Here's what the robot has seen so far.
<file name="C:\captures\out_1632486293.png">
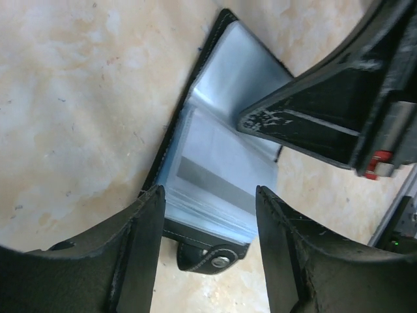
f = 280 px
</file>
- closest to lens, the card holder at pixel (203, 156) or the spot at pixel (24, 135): The spot at pixel (24, 135).
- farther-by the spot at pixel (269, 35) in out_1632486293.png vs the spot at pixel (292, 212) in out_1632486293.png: 13 centimetres.
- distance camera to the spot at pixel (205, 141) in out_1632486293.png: 18 centimetres.
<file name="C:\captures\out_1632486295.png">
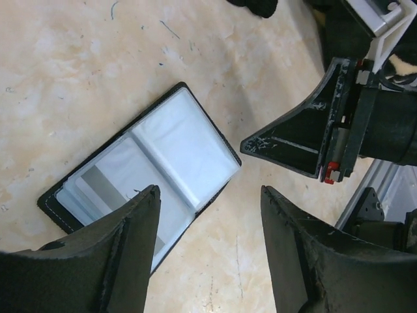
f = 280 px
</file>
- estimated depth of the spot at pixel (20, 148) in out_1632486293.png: 13 centimetres.
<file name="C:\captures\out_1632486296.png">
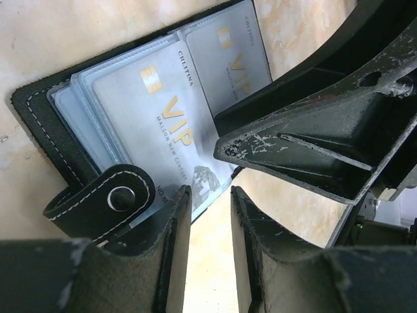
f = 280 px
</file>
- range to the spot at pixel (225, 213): 20 centimetres.
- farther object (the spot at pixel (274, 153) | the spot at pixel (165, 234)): The spot at pixel (274, 153).
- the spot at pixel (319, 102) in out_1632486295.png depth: 23 centimetres.
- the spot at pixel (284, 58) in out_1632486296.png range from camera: 24 centimetres.
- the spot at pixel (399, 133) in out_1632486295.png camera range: 21 centimetres.
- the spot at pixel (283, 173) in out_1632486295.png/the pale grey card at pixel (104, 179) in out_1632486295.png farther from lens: The spot at pixel (283, 173) in out_1632486295.png.
